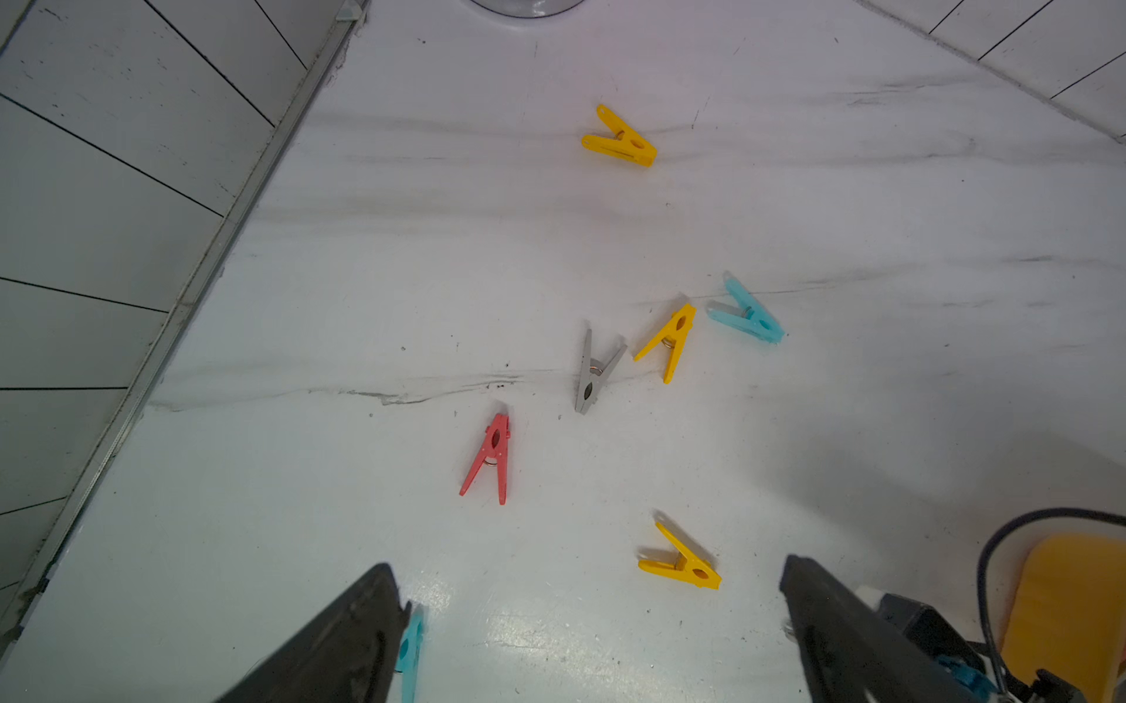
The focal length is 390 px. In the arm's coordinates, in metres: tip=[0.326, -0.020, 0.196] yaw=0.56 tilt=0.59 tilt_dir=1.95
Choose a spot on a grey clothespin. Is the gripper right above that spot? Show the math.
Grey clothespin: at (596, 372)
Going straight down, the gripper lands at: (547, 459)
Offset right in the image ~ 0.035 m
Offset up in the image ~ 0.057 m
Image right, in the arm's axes = (cos(yaw), sin(yaw)) = (cos(0.56), sin(0.56)) = (0.847, 0.531)
Image up, in the arm's axes = (-sin(yaw), cos(yaw)) = (-0.531, 0.847)
Move = offset right * image right + offset up * image up = 0.035 * (0.847, 0.531) + 0.057 * (-0.531, 0.847) = (-0.001, 0.067) m
Goal = tip + move = (0.326, -0.020) + (-0.001, 0.067) = (0.325, 0.047) m
Length of the move = sqrt((-0.001)**2 + 0.067**2) = 0.067 m
Lined up (within 0.02 m)? 0.067 >= 0.02, so no
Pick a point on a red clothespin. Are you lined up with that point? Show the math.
Red clothespin: at (494, 447)
Going straight down, the gripper lands at: (547, 459)
Offset right in the image ~ -0.035 m
Offset up in the image ~ 0.009 m
Image right, in the arm's axes = (cos(yaw), sin(yaw)) = (cos(0.56), sin(0.56)) = (0.847, 0.531)
Image up, in the arm's axes = (-sin(yaw), cos(yaw)) = (-0.531, 0.847)
Move = offset right * image right + offset up * image up = -0.035 * (0.847, 0.531) + 0.009 * (-0.531, 0.847) = (-0.034, -0.011) m
Goal = tip + move = (0.326, -0.020) + (-0.034, -0.011) = (0.292, -0.031) m
Length of the move = sqrt((-0.034)**2 + (-0.011)**2) = 0.036 m
Lined up (within 0.02 m)? 0.036 >= 0.02, so no
